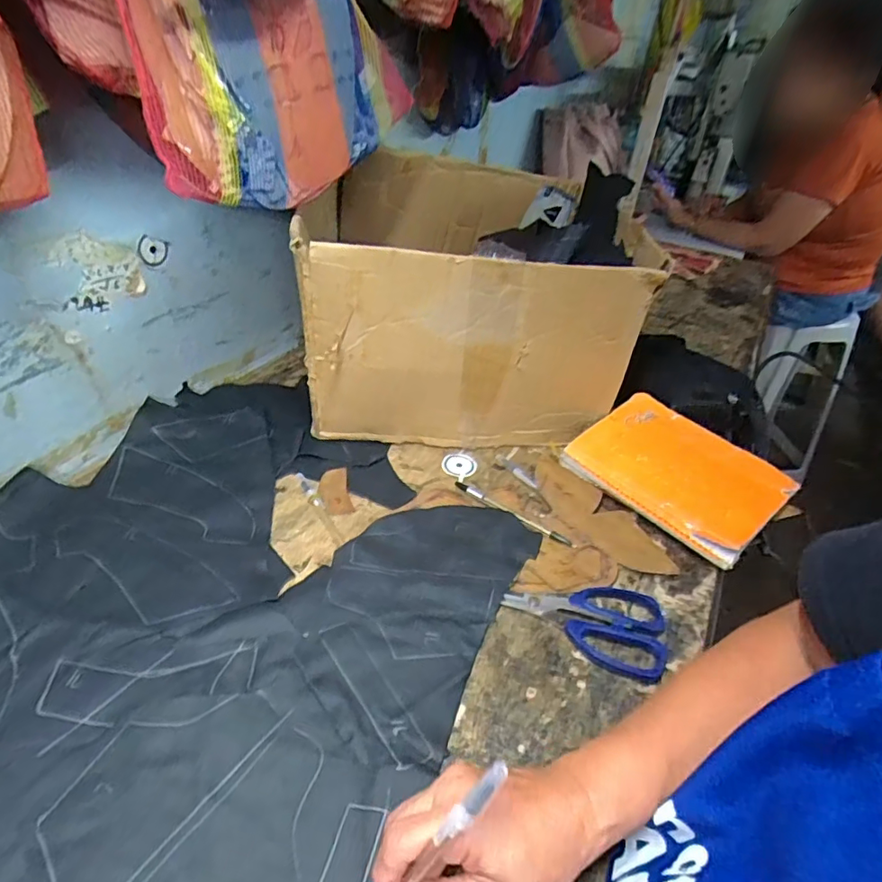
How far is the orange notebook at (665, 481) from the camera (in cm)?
58.3
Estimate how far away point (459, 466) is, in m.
0.623
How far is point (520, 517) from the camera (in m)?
0.553
